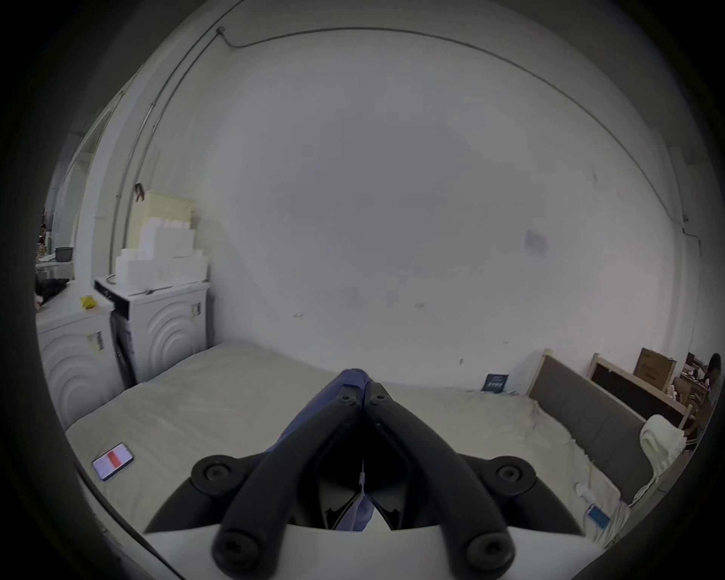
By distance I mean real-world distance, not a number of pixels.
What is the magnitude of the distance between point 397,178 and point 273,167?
0.733 metres

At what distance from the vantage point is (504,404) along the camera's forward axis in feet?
3.076

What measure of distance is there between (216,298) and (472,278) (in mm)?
1578

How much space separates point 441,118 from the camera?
95.2 cm

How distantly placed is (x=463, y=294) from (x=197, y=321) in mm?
1535

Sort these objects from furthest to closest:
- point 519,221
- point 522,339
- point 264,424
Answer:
point 522,339 > point 519,221 > point 264,424

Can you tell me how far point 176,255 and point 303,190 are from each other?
77.8 centimetres

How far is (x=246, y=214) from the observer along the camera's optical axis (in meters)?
1.121

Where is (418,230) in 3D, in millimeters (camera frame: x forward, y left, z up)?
(1064, -290, 314)

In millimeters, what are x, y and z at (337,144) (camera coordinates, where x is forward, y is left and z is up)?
(1026, 144, 826)

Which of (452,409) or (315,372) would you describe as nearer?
(452,409)

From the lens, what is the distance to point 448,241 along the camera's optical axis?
1.060m

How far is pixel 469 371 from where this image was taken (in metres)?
1.138

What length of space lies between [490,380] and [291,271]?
1390mm

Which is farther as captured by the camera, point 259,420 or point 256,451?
point 259,420

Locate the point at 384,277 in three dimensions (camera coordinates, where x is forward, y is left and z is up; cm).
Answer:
(111.0, -11.1, 6.8)

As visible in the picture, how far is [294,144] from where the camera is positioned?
1.041 meters

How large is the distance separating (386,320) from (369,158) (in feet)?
2.924

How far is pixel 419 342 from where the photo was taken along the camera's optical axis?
3.733 ft

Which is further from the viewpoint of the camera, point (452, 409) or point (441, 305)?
point (441, 305)

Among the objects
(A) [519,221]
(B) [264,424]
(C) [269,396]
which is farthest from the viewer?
(A) [519,221]

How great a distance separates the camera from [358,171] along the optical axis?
1.042 meters

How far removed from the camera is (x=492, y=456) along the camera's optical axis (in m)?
0.572
